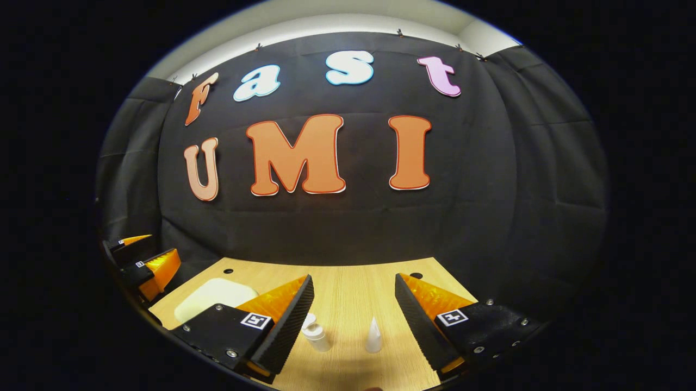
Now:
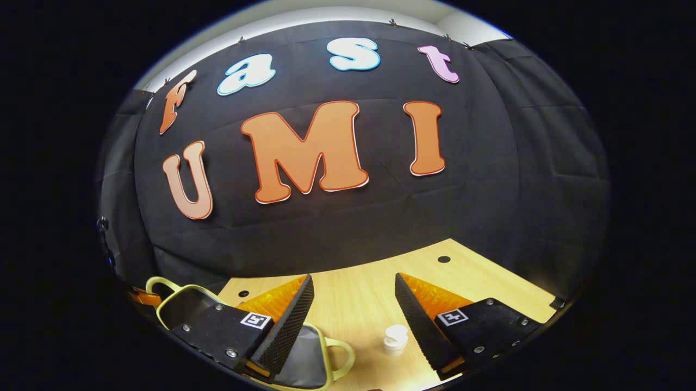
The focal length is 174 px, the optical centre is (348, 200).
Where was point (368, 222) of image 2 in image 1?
[343, 226]
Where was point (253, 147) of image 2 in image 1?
[254, 148]
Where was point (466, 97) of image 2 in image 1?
[466, 112]
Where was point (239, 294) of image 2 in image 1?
[224, 271]
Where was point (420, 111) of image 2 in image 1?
[406, 125]
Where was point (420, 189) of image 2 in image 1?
[399, 203]
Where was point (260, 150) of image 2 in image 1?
[258, 151]
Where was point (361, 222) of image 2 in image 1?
[337, 225]
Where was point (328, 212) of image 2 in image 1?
[307, 211]
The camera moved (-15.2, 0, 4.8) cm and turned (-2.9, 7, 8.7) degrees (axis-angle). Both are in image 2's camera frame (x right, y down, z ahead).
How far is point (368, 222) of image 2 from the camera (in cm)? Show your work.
Same point in image 1: (343, 226)
Lens distortion: small
Without the rotation = (343, 226) rotated by (2.9, -7, -8.7) degrees = (325, 219)
Disparity in x = 325 - 368 = -43 px
Pixels from centre = 325 - 348 = -23 px
Depth = (focal length * move right - pixels from centre * move ahead) / disparity = (174 * (-15.2) - (-23) * 4.8) / (-43) = (-2644.8 - (-110.4)) / (-43) = -2534.4 / (-43) = 58.9 cm
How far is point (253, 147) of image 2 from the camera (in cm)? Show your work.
Same point in image 1: (254, 148)
Lens distortion: too large to triangulate
Estimated depth ~ 43.1 cm
